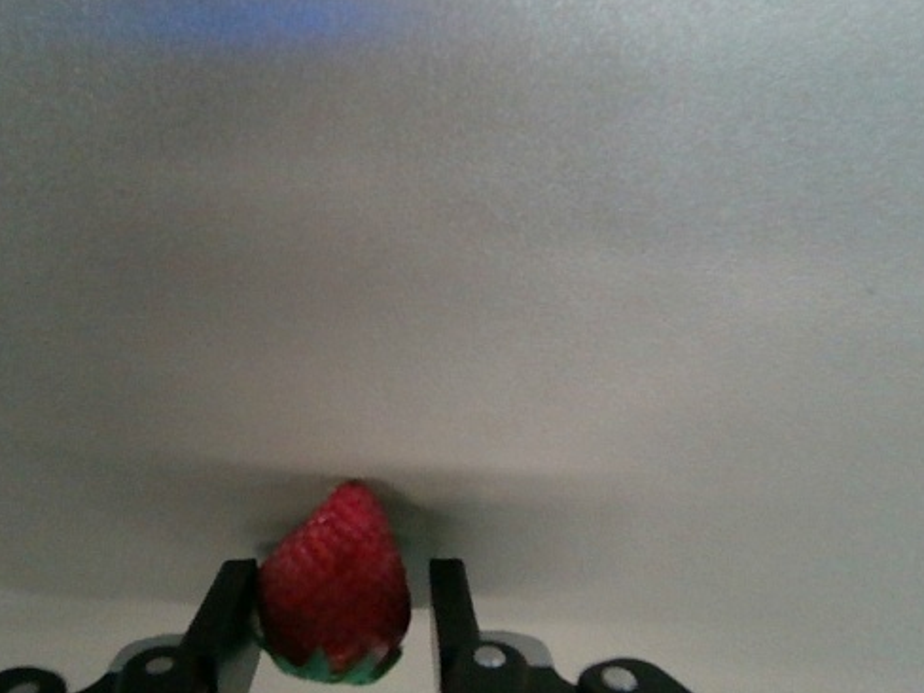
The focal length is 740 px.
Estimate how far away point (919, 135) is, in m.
0.120
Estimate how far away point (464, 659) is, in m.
0.116
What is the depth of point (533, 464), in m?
0.151
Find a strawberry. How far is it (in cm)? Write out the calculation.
Position in the image: (332, 584)
Opposite edges: (334, 491), (334, 680)
Apparent size = 680 - 491 = 189 px
Physical size: about 3.5 cm
Depth = focal length * physical size / apparent size = 740 * 3.5 / 189 = 13.7 cm
